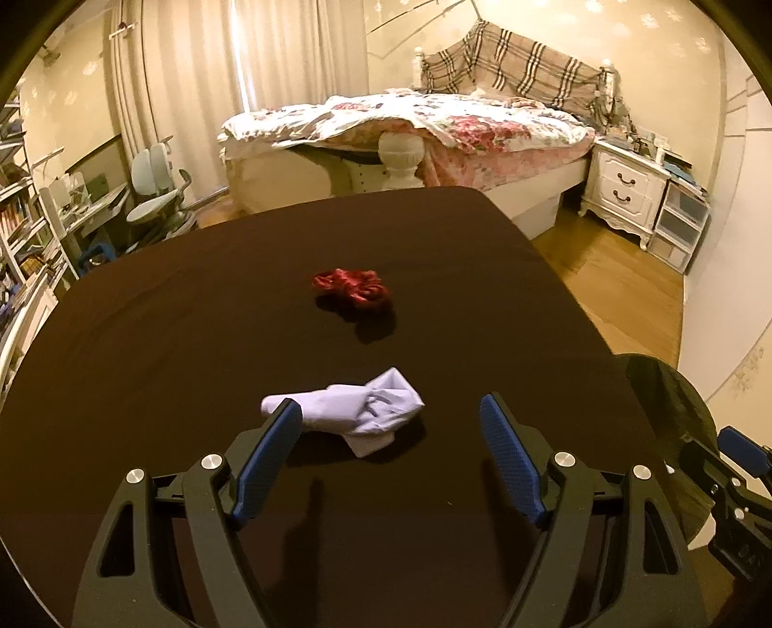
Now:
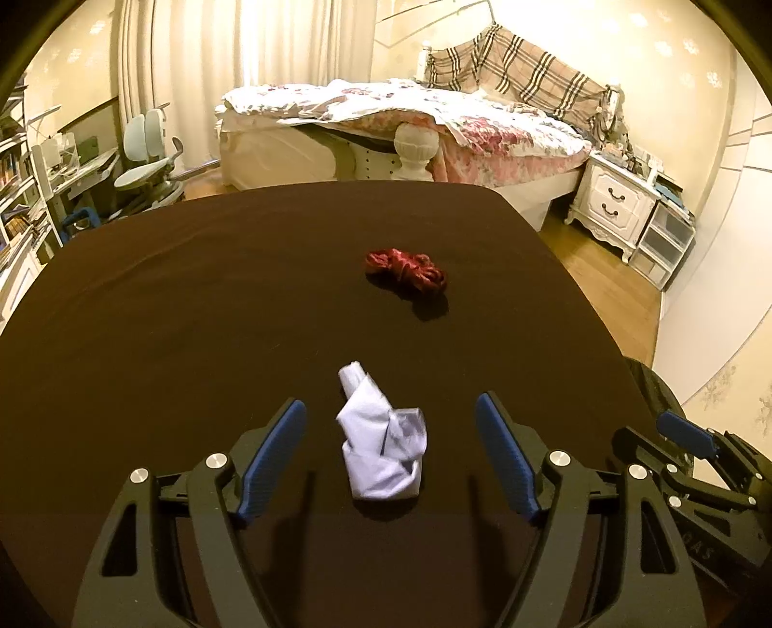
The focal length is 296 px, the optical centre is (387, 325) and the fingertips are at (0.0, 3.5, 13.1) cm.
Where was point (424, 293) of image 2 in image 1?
[365, 313]
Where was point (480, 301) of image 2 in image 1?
[434, 314]
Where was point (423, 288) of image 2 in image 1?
[361, 308]
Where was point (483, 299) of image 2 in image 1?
[438, 312]
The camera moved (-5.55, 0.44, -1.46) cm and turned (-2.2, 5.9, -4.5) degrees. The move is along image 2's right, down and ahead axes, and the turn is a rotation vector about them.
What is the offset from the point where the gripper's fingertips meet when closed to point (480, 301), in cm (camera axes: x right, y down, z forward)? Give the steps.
In image 1: (434, 314)
Lens distortion: small
Without the rotation = (434, 314) rotated by (2.2, -5.9, 4.5) degrees = (404, 305)
Parallax in x = 404 - 480 = -76 px
Pixels from centre = 404 - 387 = 17 px
Depth = (focal length × move right - pixels from centre × move ahead) / parallax = (296 × (-5.55) - 17 × (-1.46)) / (-76) = (-1642.8 - (-24.82)) / (-76) = -1617.98 / (-76) = 21.3 cm
Right of the camera ≈ 7.0 cm
Down from the camera ≈ -1.8 cm
From the fingertips = (right, down, depth) - fingertips = (7.0, -1.8, 21.3) - (0.0, 3.5, 13.1) = (7.0, -5.3, 8.2) cm
Between the fingers? no
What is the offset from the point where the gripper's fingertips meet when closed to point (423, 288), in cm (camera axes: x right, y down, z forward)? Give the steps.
In image 1: (361, 308)
Lens distortion: small
Without the rotation = (361, 308) rotated by (2.2, -5.9, 4.5) degrees = (332, 293)
Parallax in x = 332 - 423 = -91 px
Pixels from centre = 332 - 387 = -55 px
Depth = (focal length × move right - pixels from centre × move ahead) / parallax = (296 × (-5.55) - (-55) × (-1.46)) / (-91) = (-1642.8 - 80.3) / (-91) = -1723.1 / (-91) = 18.9 cm
Right of the camera = (x - centre x) × depth / focal length = (423 - 387) × 18.9 / 296 = 2.3 cm
Down from the camera = (y - centre y) × depth / focal length = (288 - 325) × 18.9 / 296 = -2.4 cm
From the fingertips = (right, down, depth) - fingertips = (2.3, -2.4, 18.9) - (0.0, 3.5, 13.1) = (2.3, -5.9, 5.8) cm
Between the fingers? no
